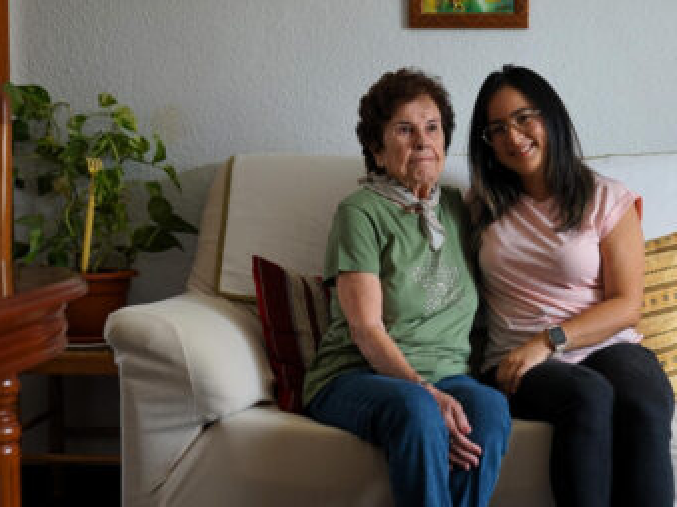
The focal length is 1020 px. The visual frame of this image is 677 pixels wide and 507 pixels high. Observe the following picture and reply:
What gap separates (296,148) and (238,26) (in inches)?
14.2

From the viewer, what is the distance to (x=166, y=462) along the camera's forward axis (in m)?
1.92

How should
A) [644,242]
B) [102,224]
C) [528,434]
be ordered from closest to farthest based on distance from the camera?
1. [528,434]
2. [644,242]
3. [102,224]

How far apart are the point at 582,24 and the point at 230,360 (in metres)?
1.40

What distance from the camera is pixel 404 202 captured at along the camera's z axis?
80.5 inches

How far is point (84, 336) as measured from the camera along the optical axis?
2.55 m

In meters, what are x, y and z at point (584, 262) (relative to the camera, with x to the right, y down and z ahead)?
(0.51, 0.02, 2.05)

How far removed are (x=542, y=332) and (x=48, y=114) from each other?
57.1 inches

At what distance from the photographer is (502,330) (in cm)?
210

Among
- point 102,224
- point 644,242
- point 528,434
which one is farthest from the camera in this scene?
point 102,224

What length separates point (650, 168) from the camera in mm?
2431

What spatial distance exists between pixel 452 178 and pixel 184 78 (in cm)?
85

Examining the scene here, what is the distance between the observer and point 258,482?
188 cm

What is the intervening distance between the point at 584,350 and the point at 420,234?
1.34ft

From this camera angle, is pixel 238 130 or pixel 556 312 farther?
pixel 238 130

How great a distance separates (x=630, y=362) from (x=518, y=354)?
0.22 m

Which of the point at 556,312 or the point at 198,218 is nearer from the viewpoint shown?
the point at 556,312

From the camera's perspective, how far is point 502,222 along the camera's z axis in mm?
2150

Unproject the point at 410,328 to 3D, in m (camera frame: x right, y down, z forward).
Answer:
(0.14, 0.15, 1.99)

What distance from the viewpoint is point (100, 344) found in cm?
253

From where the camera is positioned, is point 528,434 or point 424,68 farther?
point 424,68

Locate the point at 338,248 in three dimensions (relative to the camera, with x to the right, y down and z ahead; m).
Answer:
(0.00, -0.01, 2.00)

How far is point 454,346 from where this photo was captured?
6.62ft
